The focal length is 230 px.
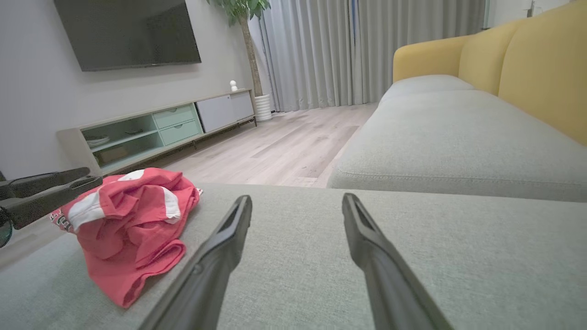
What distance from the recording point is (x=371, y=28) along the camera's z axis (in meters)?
2.925

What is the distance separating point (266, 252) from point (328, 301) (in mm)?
95

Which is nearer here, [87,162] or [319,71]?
[87,162]

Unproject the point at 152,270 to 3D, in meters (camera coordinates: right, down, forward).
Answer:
(-0.161, 0.099, 0.254)

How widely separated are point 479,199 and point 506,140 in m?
0.303

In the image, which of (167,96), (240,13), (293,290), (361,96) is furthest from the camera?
(361,96)

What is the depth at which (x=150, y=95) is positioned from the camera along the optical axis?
2141 millimetres

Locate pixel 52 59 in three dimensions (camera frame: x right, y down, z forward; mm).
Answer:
(-1705, -880, 1492)

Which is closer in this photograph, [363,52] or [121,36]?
[121,36]

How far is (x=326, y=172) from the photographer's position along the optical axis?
1347 mm

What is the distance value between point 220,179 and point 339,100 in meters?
2.642

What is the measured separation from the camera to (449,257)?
0.700 ft

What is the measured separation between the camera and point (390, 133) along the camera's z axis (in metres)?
0.647

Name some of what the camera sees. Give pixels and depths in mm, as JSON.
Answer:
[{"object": "garment", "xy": [133, 220], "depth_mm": 276}, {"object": "low TV cabinet", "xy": [161, 128], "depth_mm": 1936}]

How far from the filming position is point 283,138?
89.68 inches

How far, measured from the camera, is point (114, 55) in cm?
178.7

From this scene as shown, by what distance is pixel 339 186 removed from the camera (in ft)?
1.804

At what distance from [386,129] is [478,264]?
557 millimetres
